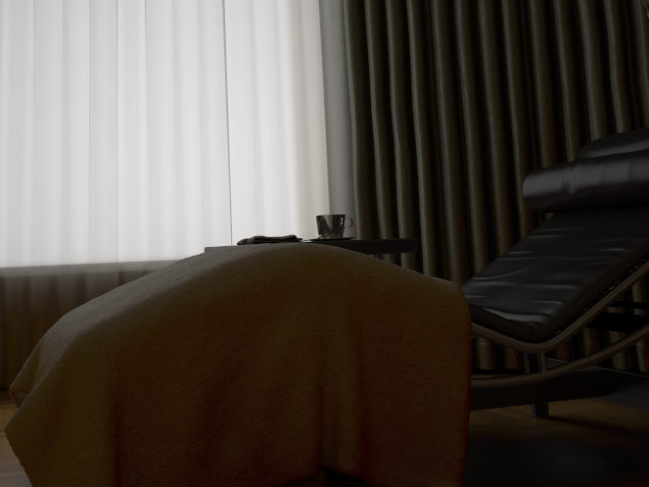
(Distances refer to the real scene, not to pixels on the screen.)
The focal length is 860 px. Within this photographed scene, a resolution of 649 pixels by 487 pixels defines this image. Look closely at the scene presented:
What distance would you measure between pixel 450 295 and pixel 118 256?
76.0 inches

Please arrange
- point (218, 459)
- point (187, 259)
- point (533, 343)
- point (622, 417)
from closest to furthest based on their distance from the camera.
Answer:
point (218, 459)
point (533, 343)
point (187, 259)
point (622, 417)

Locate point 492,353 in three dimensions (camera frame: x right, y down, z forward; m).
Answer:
(0.63, 0.41, 3.38)

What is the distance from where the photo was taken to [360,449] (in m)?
1.66

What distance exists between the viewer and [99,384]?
155cm

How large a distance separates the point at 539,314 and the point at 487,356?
56.8 inches

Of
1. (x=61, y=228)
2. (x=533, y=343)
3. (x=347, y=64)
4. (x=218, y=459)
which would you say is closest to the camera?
(x=218, y=459)

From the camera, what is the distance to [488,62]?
11.1 ft

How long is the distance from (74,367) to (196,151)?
2.05 m

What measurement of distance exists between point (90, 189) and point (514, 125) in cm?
166

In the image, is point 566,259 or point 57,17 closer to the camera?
point 566,259

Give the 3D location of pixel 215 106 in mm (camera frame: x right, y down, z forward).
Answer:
(-449, -563, 3523)

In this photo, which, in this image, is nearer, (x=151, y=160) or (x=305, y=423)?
(x=305, y=423)

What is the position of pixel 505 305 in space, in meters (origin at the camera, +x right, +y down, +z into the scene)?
(0.43, 0.14, 2.14)

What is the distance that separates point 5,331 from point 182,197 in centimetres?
83

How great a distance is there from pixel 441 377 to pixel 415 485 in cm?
21

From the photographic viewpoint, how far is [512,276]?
2290 millimetres

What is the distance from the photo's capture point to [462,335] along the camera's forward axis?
179 centimetres

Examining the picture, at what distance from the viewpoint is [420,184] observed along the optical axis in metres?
3.47

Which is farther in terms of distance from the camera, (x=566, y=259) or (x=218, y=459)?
(x=566, y=259)

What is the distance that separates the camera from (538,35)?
131 inches

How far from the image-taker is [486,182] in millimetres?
3446

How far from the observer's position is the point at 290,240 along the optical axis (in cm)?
273
